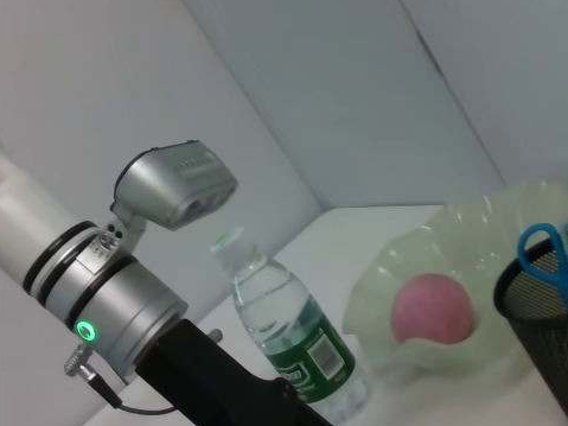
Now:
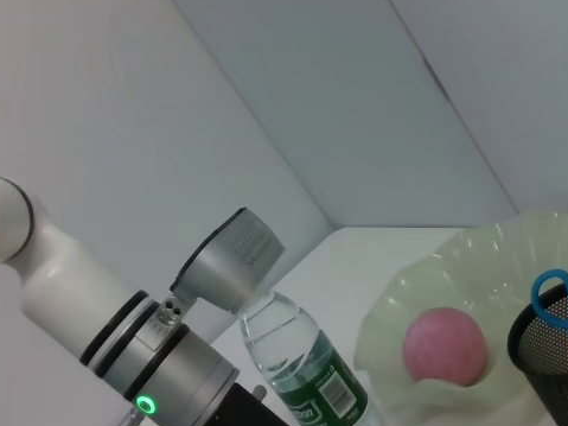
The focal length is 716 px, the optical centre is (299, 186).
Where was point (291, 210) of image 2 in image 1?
[282, 190]
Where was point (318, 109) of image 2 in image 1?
[311, 86]
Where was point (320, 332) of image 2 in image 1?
[310, 297]
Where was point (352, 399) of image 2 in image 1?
[340, 361]
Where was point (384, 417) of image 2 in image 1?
[372, 380]
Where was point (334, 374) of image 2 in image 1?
[323, 337]
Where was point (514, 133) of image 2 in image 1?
[503, 105]
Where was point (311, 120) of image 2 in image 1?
[303, 98]
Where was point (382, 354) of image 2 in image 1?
[370, 319]
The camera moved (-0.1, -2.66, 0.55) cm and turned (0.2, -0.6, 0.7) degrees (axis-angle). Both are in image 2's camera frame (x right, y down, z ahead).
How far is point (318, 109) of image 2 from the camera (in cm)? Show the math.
Same point in image 1: (311, 86)
Lens distortion: small
Without the rotation = (311, 86) rotated by (-0.2, 0.6, -0.7) degrees = (317, 88)
Shift in y = 88 - 109 = -21 px
Pixels from centre = 88 - 186 = -98 px
Depth = (focal length · move down - pixels from centre · move ahead) / shift = (716 · (-2.66) - (-98) · 0.55) / (-21) = (-1904.56 - (-53.9)) / (-21) = -1850.66 / (-21) = 88.1 cm
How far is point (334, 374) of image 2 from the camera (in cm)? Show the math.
Same point in image 1: (323, 337)
Lens distortion: small
Without the rotation = (323, 337) rotated by (-0.2, 0.6, -0.7) degrees = (332, 339)
Shift in y = 339 - 374 = -35 px
Pixels from centre = 339 - 186 = 153 px
Depth = (focal length · move down - pixels from centre · move ahead) / shift = (716 · (-2.66) - 153 · 0.55) / (-35) = (-1904.56 - 84.15) / (-35) = -1988.71 / (-35) = 56.8 cm
